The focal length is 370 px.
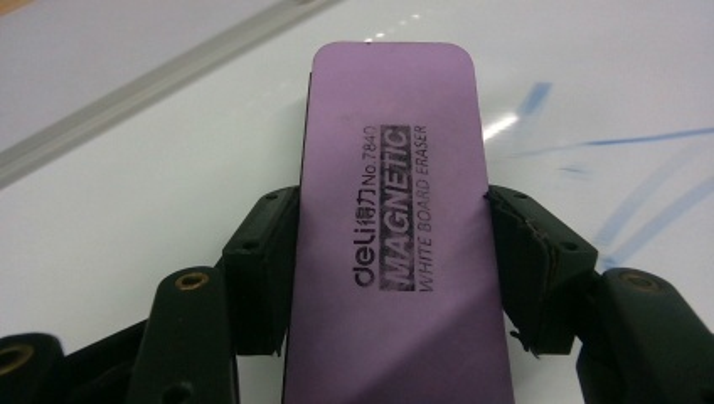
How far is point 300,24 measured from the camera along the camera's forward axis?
6.50 inches

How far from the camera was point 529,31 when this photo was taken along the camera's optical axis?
150 mm

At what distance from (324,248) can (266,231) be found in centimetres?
1.5

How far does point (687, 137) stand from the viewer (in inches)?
4.98

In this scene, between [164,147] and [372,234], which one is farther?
[164,147]

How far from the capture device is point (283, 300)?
0.252 feet

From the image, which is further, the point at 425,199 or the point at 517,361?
the point at 517,361

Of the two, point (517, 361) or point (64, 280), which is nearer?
point (517, 361)

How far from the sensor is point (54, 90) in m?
0.179

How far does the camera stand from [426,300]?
0.079 meters

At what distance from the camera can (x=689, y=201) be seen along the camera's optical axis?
119 mm

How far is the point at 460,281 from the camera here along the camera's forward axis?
80 mm

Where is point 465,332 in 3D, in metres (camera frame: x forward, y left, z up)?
(0.077, -0.023, -0.027)

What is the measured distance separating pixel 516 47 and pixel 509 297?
0.113 metres

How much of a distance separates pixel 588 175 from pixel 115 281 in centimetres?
17.2

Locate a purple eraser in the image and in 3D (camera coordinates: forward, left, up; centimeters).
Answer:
(391,234), at (8.3, -0.8, -0.7)

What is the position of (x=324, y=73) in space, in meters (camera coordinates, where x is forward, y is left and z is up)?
(0.100, 0.009, 0.035)
